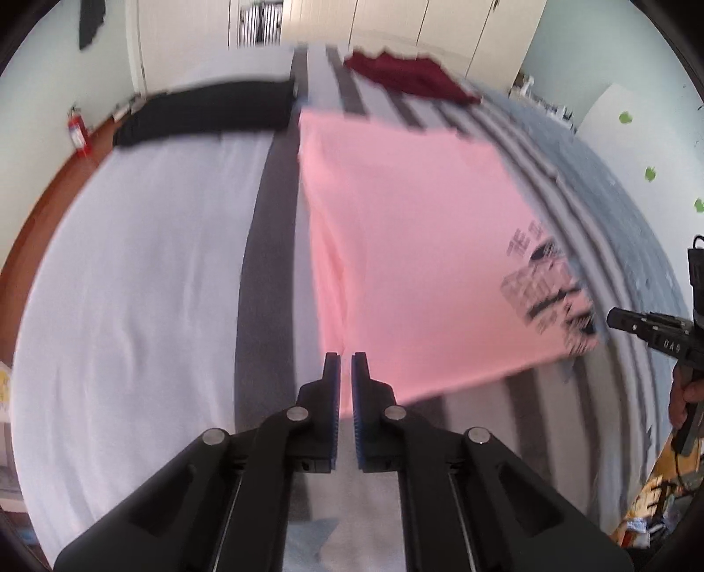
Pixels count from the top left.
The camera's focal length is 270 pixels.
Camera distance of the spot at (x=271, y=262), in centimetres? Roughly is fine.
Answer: 20 cm.
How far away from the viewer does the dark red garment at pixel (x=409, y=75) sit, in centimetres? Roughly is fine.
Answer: 46 cm.
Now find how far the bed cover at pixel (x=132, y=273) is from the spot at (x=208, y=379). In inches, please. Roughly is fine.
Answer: 5 in.
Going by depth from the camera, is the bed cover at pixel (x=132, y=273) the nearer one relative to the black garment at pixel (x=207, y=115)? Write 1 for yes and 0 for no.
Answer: 1
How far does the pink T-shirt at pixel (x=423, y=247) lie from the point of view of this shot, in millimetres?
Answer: 219 mm.
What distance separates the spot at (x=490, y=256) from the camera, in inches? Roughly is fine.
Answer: 9 in.
